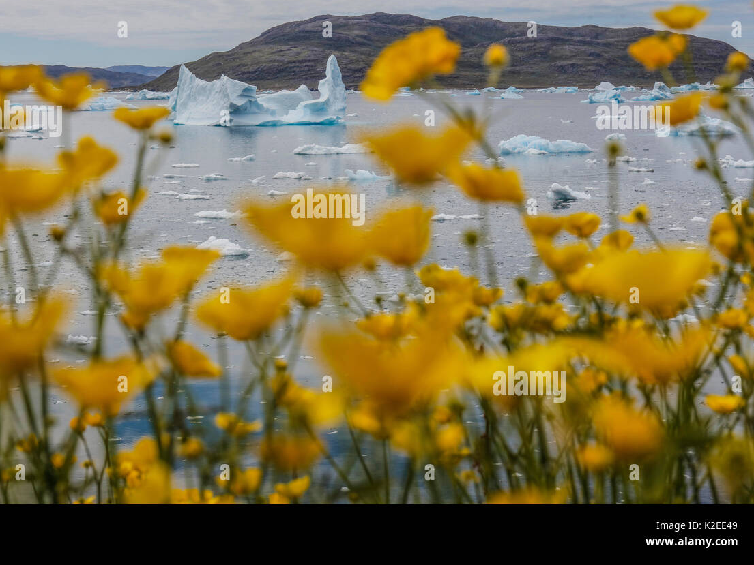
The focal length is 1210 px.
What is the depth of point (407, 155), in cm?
24.4
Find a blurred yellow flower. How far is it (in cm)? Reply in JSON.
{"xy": [8, 338], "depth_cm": 23.9}
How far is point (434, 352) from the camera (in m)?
0.24
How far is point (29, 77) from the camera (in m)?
0.26
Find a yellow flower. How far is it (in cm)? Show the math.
Pixel: (646, 278)
Endpoints: (573, 283), (708, 272)
Apparent size = sqrt((708 - 573)**2 + (283 - 272)**2) = 135 px
Physical size ~ 2.7 cm
Depth = focal length * physical size / apparent size = 1210 * 2.7 / 135 = 24.2 cm
